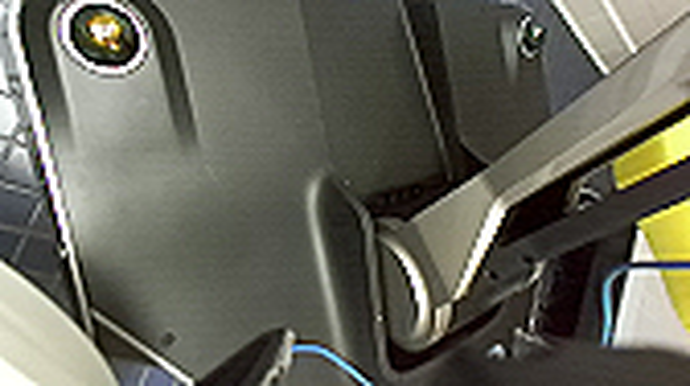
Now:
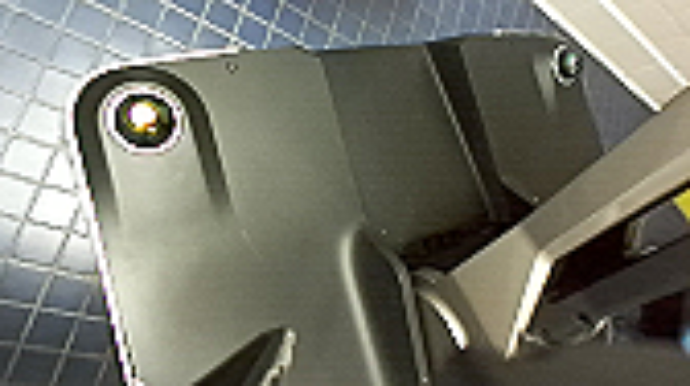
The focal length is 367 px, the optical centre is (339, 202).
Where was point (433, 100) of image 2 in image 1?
[404, 56]
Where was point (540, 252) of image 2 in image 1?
[497, 198]
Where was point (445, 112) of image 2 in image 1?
[416, 72]
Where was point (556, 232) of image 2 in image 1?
[515, 178]
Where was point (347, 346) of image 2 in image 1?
[307, 287]
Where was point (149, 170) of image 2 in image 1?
[109, 91]
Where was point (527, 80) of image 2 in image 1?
[494, 47]
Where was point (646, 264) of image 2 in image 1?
[586, 213]
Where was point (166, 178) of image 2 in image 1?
[127, 103]
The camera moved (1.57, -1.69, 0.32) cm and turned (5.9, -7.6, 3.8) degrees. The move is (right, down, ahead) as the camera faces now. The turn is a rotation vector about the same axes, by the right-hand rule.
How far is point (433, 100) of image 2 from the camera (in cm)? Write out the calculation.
Match in image 1: (404, 56)
Lens distortion: small
With the camera's turn undone = (404, 56) rotated by (-5.9, 7.6, -3.8) degrees = (444, 89)
Parallax in x = 444 − 433 = 11 px
Pixels from centre = 444 − 339 = 105 px
Depth = (focal length × move right − pixels from centre × move ahead) / parallax = (367 × 1.57 − 105 × 0.32) / 11 = (576.19 − 33.6) / 11 = 542.59 / 11 = 49.3 cm
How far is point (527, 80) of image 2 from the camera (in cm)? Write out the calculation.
Match in image 1: (494, 47)
Lens distortion: small
With the camera's turn undone = (494, 47) rotated by (-5.9, 7.6, -3.8) degrees = (537, 70)
Parallax in x = 537 − 527 = 10 px
Pixels from centre = 537 − 339 = 198 px
Depth = (focal length × move right − pixels from centre × move ahead) / parallax = (367 × 1.57 − 198 × 0.32) / 10 = (576.19 − 63.36) / 10 = 512.83 / 10 = 51.3 cm
